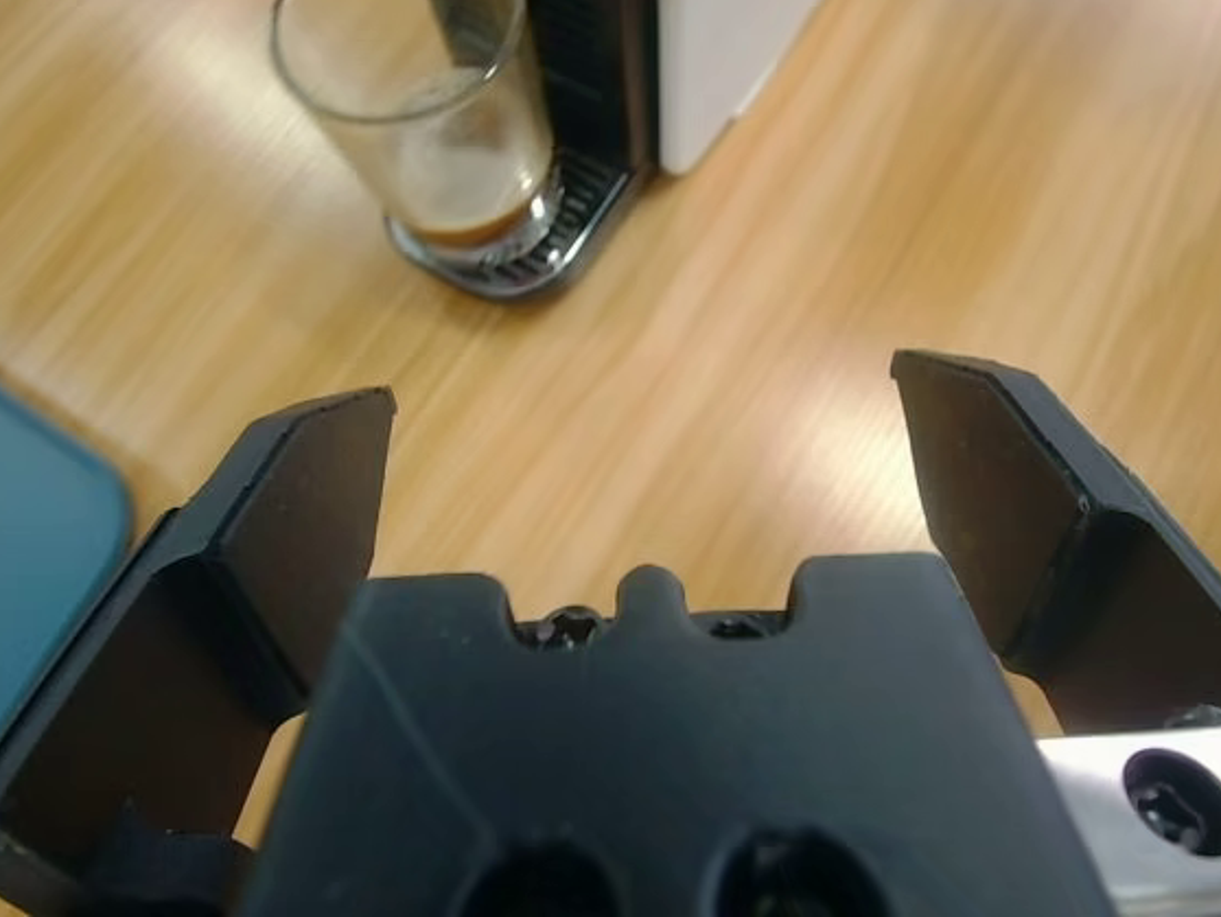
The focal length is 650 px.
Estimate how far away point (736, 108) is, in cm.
28.0
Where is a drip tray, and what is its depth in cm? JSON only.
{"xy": [600, 189], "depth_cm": 25.2}
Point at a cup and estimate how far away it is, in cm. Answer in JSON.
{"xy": [401, 20], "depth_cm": 21.2}
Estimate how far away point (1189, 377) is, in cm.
25.2
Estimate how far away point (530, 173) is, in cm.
21.5
